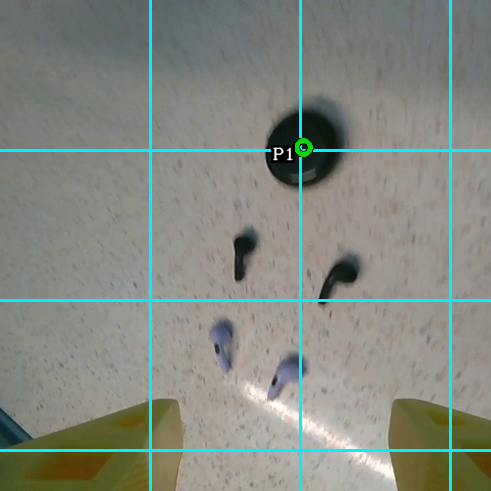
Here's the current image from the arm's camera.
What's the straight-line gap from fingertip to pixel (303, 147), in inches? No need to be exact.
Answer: ~8 in.
